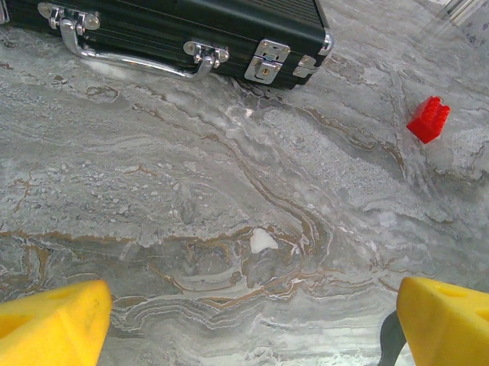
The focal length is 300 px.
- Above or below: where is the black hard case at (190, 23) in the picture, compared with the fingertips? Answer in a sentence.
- In the picture, the black hard case at (190, 23) is above the fingertips.
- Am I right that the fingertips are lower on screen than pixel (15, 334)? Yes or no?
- No.
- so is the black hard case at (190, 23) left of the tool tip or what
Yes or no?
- yes
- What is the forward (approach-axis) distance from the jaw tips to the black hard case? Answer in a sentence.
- Moving straight along its axis, the tool tip reaches the level of the black hard case after 6.9 in.
